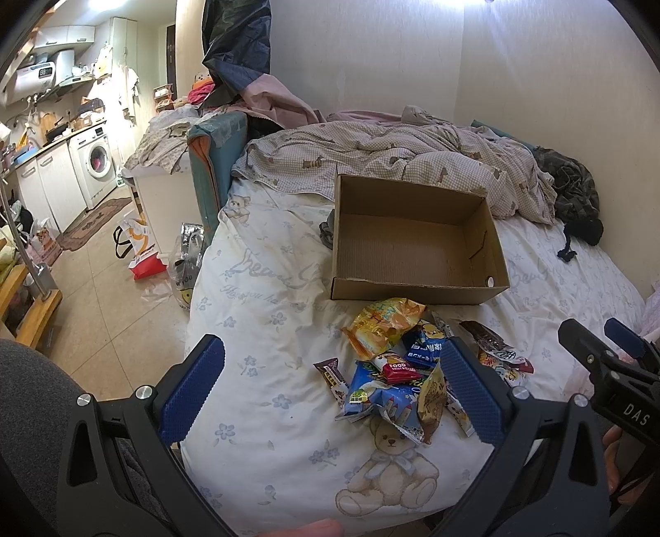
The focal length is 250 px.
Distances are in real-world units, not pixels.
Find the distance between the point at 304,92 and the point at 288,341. 1.708 metres
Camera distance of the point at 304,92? 1.449 metres
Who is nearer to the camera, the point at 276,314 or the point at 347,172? the point at 276,314
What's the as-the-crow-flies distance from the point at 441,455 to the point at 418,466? 0.033 metres
